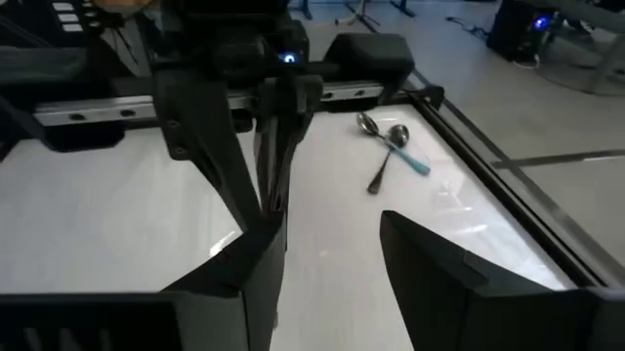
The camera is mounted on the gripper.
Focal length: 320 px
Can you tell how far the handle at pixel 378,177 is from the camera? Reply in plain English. The distance between the camera and the handle at pixel 378,177 comes out to 48.8 centimeters.
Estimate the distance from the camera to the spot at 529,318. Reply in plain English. The spot at 529,318 lies at roughly 4.6 centimeters from the camera.
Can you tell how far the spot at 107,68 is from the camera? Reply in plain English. From the viewpoint of this photo, the spot at 107,68 is 13.9 centimeters away.
